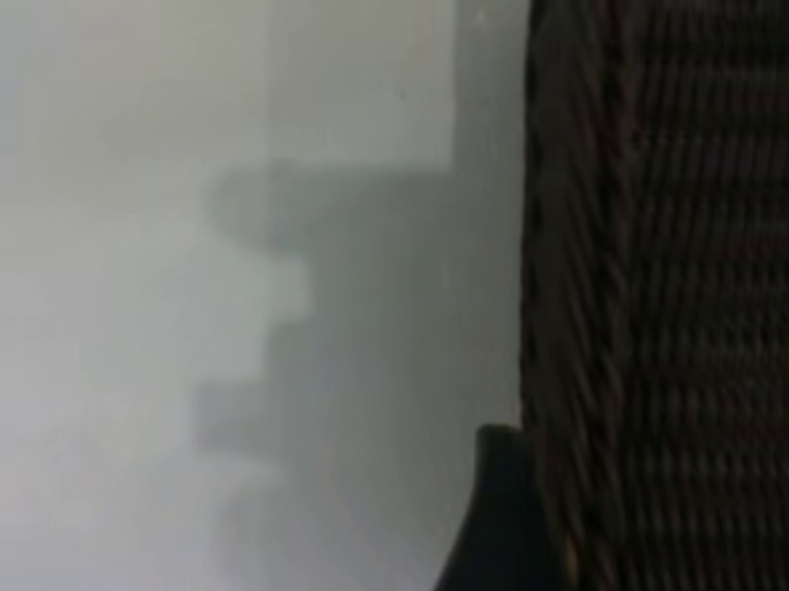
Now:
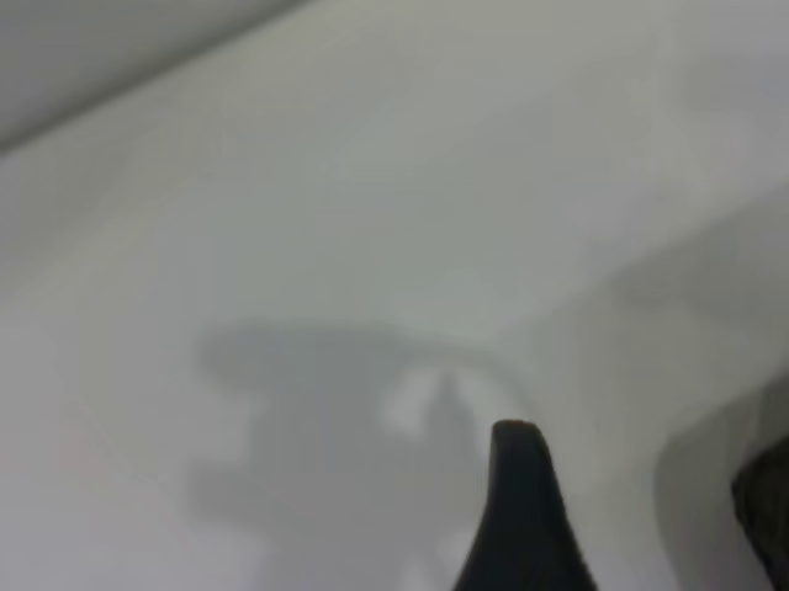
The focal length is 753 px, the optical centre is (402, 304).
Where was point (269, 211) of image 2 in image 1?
out of view
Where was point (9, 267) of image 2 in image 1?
out of view
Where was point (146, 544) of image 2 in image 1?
out of view
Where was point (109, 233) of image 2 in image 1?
out of view
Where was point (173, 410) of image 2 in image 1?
out of view
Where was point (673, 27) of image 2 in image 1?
out of view
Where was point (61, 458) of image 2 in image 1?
out of view
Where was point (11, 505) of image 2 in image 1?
out of view
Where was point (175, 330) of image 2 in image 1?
out of view
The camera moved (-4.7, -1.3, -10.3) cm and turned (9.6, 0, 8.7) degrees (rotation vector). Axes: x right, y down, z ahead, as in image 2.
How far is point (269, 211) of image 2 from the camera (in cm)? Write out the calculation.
Same point in image 1: out of view, so can't triangulate
Estimated depth ≈ 39.3 cm
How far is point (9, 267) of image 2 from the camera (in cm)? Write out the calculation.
Same point in image 1: out of view, so can't triangulate
Estimated depth ≈ 38.4 cm
